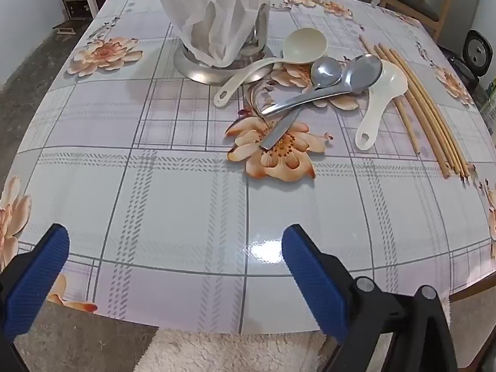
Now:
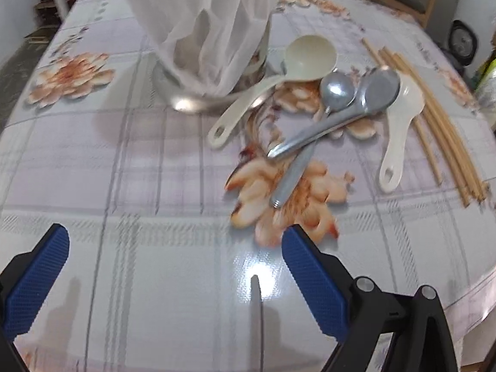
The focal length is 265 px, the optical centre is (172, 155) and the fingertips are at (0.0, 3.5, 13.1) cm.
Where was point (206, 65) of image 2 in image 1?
[214, 44]
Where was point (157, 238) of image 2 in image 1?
[169, 166]
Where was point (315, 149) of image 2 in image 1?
[300, 113]
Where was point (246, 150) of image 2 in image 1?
[243, 110]
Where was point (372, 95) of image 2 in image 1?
[356, 77]
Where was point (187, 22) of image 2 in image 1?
[200, 11]
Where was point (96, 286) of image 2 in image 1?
[118, 200]
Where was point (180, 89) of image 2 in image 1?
[195, 64]
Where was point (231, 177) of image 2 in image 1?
[230, 128]
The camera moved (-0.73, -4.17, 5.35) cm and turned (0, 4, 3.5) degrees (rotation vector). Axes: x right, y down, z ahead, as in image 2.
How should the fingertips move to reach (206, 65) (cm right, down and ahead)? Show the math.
Match in image 1: (214, 44)
Lens distortion: too large to triangulate
Depth ≈ 16.5 cm
Right of the camera ≈ 2.2 cm
Down from the camera ≈ -5.9 cm
From the fingertips = (right, down, depth) - fingertips = (2.2, -5.9, 16.5) - (0.0, 3.5, 13.1) = (2.2, -9.4, 3.4) cm
Is that point where the fingertips would close? no
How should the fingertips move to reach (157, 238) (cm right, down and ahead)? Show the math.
Match in image 1: (169, 166)
Lens distortion: small
Corrected for the turn = (169, 166) rotated by (0, -4, -3.5) degrees = (151, 167)
Shift in y = 167 - 238 = -71 px
Pixels from centre = 167 - 155 = 12 px
Depth = (focal length * move down - pixels from centre * move ahead) / shift = (265 * (-4.17) - 12 * 5.35) / (-71) = (-1105.05 - 64.2) / (-71) = -1169.25 / (-71) = 16.5 cm
Right of the camera = (x - centre x) * depth / focal length = (157 - 172) * 16.5 / 265 = -0.9 cm
Down from the camera = (y - centre y) * depth / focal length = (238 - 155) * 16.5 / 265 = 5.2 cm
From the fingertips = (right, down, depth) - fingertips = (-0.9, 5.2, 16.5) - (0.0, 3.5, 13.1) = (-0.9, 1.7, 3.4) cm
Is that point where the fingertips would close? no
